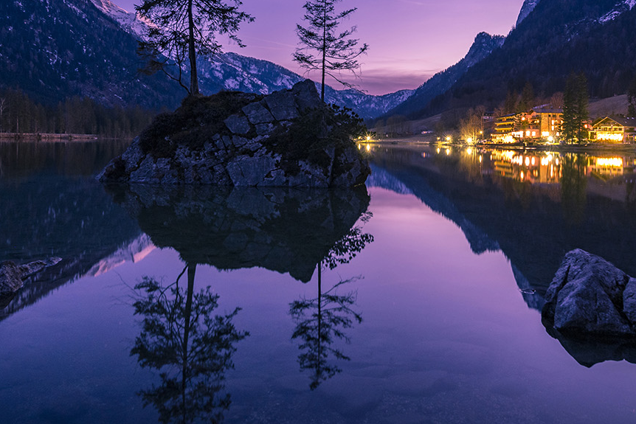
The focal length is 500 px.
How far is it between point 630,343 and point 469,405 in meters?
3.44

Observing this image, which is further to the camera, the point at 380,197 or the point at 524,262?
the point at 380,197

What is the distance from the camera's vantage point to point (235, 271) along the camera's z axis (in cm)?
1084

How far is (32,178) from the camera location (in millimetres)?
30051

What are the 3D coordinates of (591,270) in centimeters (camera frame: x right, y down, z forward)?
(459, 92, 866)

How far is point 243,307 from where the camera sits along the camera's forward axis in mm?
8666

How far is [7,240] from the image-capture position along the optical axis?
13473 mm

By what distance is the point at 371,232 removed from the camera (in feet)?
51.7

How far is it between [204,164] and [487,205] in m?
15.8

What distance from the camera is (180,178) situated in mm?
28775

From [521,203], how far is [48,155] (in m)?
56.3

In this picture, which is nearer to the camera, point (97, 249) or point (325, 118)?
point (97, 249)

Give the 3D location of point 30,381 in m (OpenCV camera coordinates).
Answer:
(-3.35, 1.91, 6.10)

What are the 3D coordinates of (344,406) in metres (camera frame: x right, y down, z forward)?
(0.28, 2.03, 5.70)

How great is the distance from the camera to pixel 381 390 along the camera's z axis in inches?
241

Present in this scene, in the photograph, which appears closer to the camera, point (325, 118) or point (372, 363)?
point (372, 363)

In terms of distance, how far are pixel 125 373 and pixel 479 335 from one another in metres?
5.04

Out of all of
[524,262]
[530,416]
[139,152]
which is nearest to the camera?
[530,416]

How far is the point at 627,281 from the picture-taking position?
866 centimetres

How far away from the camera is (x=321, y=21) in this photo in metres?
39.8

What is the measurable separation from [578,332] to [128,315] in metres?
7.02

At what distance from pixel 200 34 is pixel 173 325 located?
28208mm

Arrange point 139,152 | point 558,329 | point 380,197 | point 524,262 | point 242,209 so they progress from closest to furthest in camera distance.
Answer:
1. point 558,329
2. point 524,262
3. point 242,209
4. point 380,197
5. point 139,152
